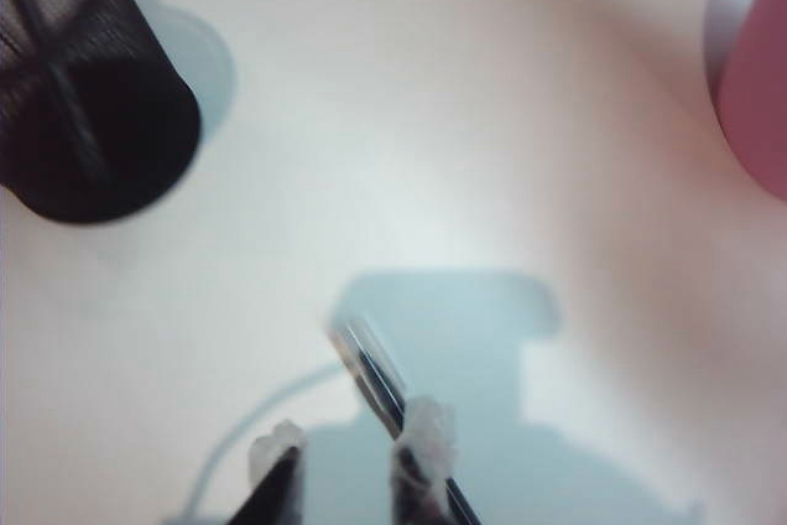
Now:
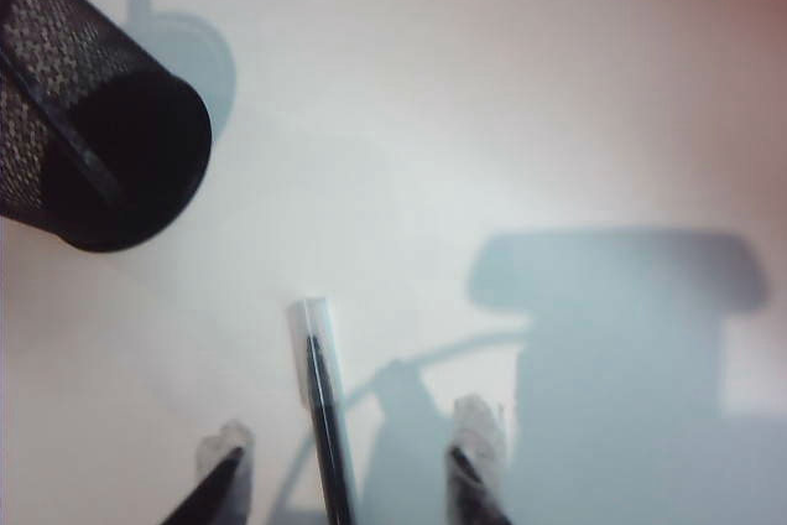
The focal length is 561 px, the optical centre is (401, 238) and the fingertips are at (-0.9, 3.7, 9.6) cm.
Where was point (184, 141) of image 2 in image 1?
[175, 140]
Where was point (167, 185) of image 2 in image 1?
[151, 174]
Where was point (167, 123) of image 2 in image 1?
[168, 119]
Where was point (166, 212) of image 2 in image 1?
[140, 198]
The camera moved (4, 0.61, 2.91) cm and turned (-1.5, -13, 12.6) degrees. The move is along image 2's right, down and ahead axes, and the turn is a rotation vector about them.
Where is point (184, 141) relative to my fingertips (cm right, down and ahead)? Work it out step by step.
Same point in image 1: (175, 140)
Lens distortion: small
Without the rotation = (175, 140) rotated by (1.5, 13, -12.6) degrees = (295, 167)
Shift in x = 295 - 184 = 111 px
Pixels from centre = 295 - 401 = -106 px
Depth = (focal length * move right - pixels from centre * move ahead) / shift = (561 * 4 - (-106) * 2.91) / 111 = (2244 - (-308.46)) / 111 = 2552.46 / 111 = 23.0 cm
Right of the camera = (x - centre x) * depth / focal length = (184 - 401) * 23.0 / 561 = -8.9 cm
Down from the camera = (y - centre y) * depth / focal length = (141 - 238) * 23.0 / 561 = -4.0 cm
From the fingertips = (right, down, depth) - fingertips = (-8.9, -4.0, 23.0) - (-0.9, 3.7, 9.6) = (-8.0, -7.7, 13.4) cm
If I closed now, would that point be between the fingertips? no
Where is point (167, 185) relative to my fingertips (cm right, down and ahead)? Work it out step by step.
Same point in image 1: (151, 174)
Lens distortion: small
Without the rotation = (151, 174) rotated by (1.5, 13, -12.6) degrees = (282, 203)
Shift in x = 282 - 167 = 115 px
Pixels from centre = 282 - 401 = -119 px
Depth = (focal length * move right - pixels from centre * move ahead) / shift = (561 * 4 - (-119) * 2.91) / 115 = (2244 - (-346.29)) / 115 = 2590.29 / 115 = 22.5 cm
Right of the camera = (x - centre x) * depth / focal length = (167 - 401) * 22.5 / 561 = -9.4 cm
Down from the camera = (y - centre y) * depth / focal length = (185 - 238) * 22.5 / 561 = -2.1 cm
From the fingertips = (right, down, depth) - fingertips = (-9.4, -2.1, 22.5) - (-0.9, 3.7, 9.6) = (-8.5, -5.8, 12.9) cm
If I closed now, would that point be between the fingertips? no
